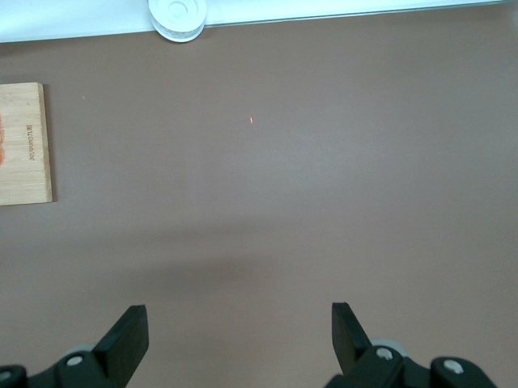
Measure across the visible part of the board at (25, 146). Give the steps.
Actual size: about 23.7 cm
Edges: (25, 83), (25, 203)
Size in pixels = 203 - 83 = 120 px
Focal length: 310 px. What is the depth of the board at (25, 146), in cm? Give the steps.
Distance = focal length * actual size / size in pixels = 310 * 23.7 / 120 = 61.2 cm
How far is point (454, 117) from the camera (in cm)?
62.6
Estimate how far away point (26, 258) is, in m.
0.64
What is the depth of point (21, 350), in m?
0.64
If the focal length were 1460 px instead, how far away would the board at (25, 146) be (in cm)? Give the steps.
Distance = focal length * actual size / size in pixels = 1460 * 23.7 / 120 = 288.4 cm
